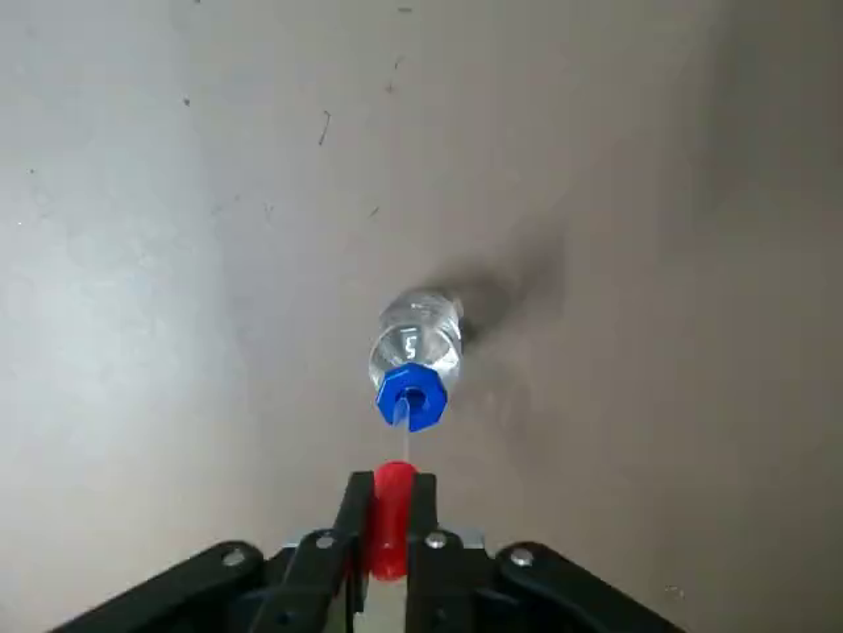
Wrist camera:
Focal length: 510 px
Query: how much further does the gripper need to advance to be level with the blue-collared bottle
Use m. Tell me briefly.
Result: 0.136 m ahead.
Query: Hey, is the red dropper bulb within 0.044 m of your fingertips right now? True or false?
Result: true
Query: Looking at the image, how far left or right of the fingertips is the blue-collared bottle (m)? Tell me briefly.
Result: 0.004 m right to line up with the blue-collared bottle.
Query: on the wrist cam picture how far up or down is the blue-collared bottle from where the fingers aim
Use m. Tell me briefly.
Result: That's 0.024 m up, gripper frame.
